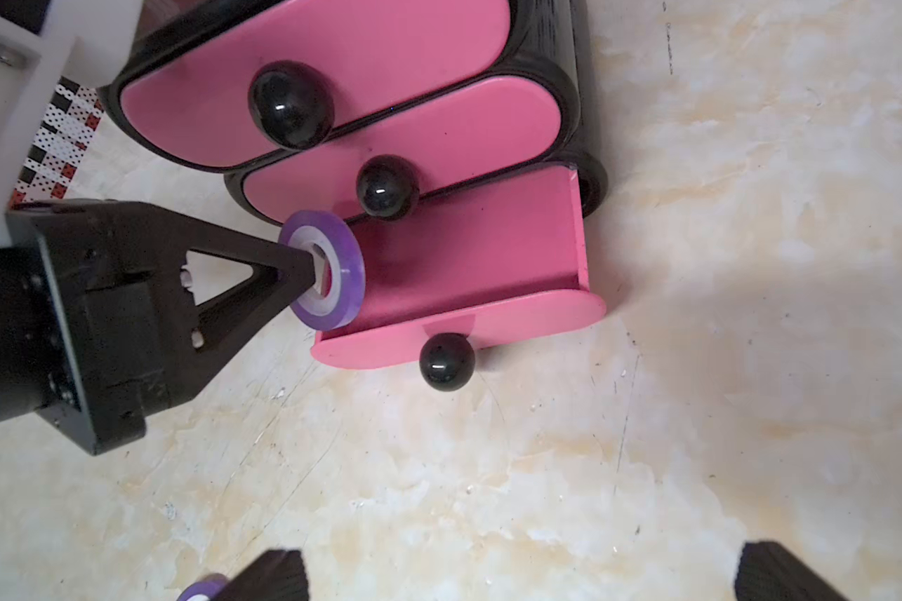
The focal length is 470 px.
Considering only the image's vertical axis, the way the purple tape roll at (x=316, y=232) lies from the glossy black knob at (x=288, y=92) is down.
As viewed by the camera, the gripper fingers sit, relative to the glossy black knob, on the right.
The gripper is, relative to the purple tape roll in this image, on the right.
